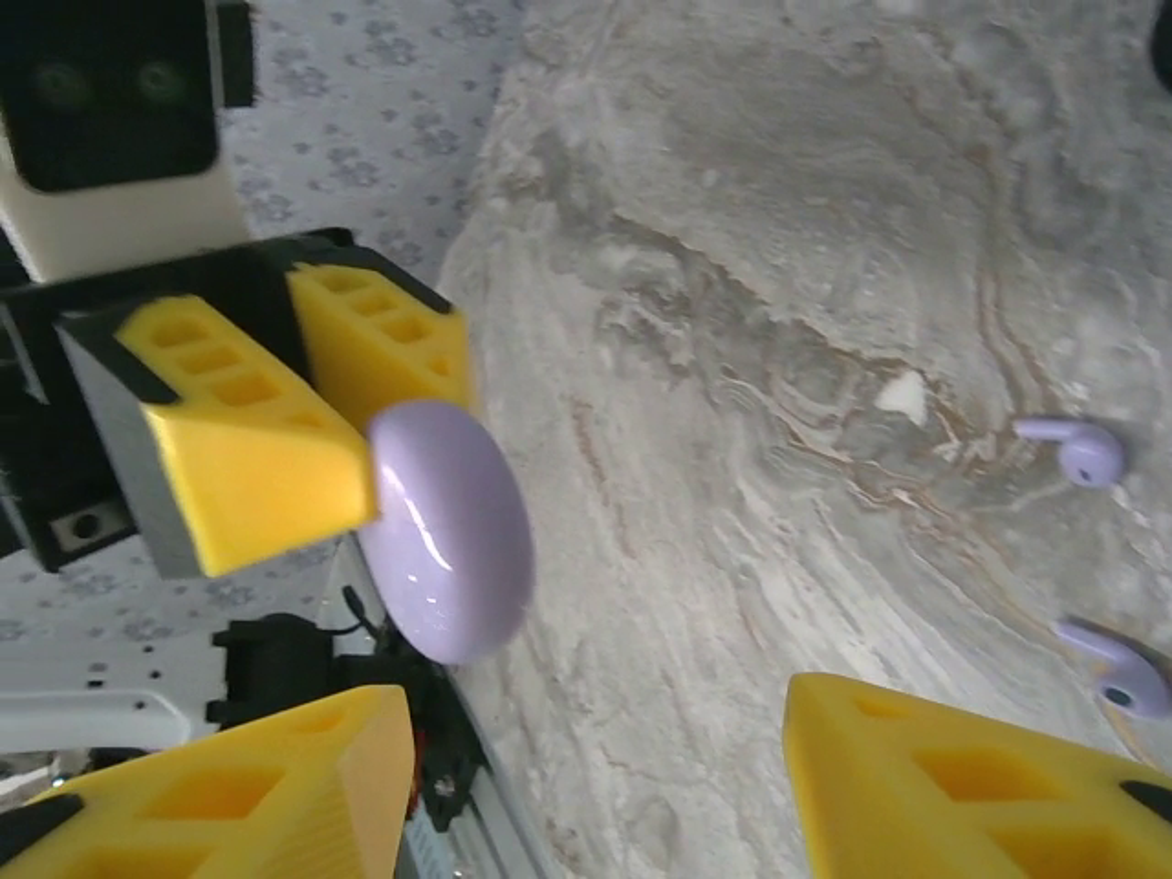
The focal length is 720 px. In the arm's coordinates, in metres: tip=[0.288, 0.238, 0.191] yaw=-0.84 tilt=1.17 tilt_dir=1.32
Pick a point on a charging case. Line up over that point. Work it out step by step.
Charging case: pixel (449, 531)
Going straight down, the gripper lands at: (1128, 726)
Gap right in the picture ~ -0.024 m
Gap up in the picture ~ 0.028 m
Picture right, in the arm's axes = (cos(yaw), sin(yaw)) = (cos(-0.84), sin(-0.84)) = (0.667, -0.745)
Picture up, in the arm's axes = (-sin(yaw), cos(yaw)) = (0.745, 0.667)
Move = gap right * picture right + gap up * picture up = -0.024 * (0.667, -0.745) + 0.028 * (0.745, 0.667) = (0.005, 0.037) m
New position = tip + move = (0.288, 0.238) + (0.005, 0.037) = (0.293, 0.275) m
Distance to move = sqrt(0.005**2 + 0.037**2) = 0.037 m
Lined up to begin with (within 0.02 m)? 0.037 >= 0.02, so no
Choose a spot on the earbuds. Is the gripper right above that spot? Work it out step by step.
Earbuds: pixel (1075, 449)
Going straight down, the gripper lands at: (1128, 726)
Gap right in the picture ~ 0.013 m (measured in the arm's xy plane; from this camera angle, the point appears left of the landing spot)
Gap up in the picture ~ 0.073 m
Picture right, in the arm's axes = (cos(yaw), sin(yaw)) = (cos(-0.84), sin(-0.84)) = (0.667, -0.745)
Picture up, in the arm's axes = (-sin(yaw), cos(yaw)) = (0.745, 0.667)
Move = gap right * picture right + gap up * picture up = 0.013 * (0.667, -0.745) + 0.073 * (0.745, 0.667) = (0.063, 0.039) m
New position = tip + move = (0.288, 0.238) + (0.063, 0.039) = (0.351, 0.277) m
Distance to move = sqrt(0.063**2 + 0.039**2) = 0.074 m
Lined up (within 0.02 m)? 0.074 >= 0.02, so no
